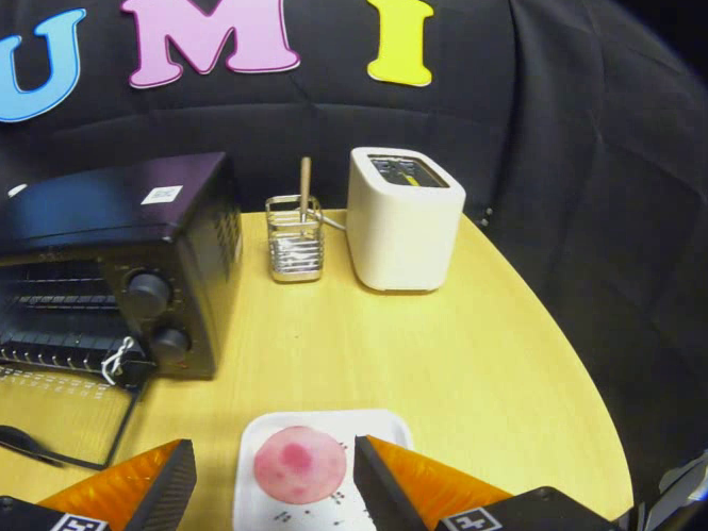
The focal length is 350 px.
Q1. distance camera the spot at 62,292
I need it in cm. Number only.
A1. 32.9

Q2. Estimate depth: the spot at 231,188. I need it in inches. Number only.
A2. 16.1

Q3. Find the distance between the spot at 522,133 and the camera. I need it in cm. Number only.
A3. 84.1

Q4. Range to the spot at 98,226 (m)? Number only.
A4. 0.218

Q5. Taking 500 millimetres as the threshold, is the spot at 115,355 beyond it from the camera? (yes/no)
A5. No.

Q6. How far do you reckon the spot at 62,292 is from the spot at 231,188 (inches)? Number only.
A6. 10.7

